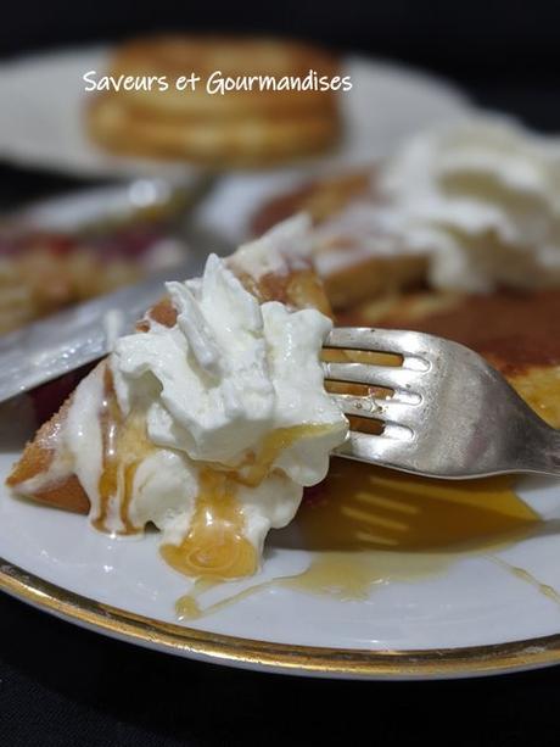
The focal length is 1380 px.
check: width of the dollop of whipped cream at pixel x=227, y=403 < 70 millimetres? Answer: Yep
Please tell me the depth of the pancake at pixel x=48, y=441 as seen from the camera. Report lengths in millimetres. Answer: Roughly 261 millimetres
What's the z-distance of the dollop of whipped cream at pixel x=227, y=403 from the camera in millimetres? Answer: Roughly 243 millimetres
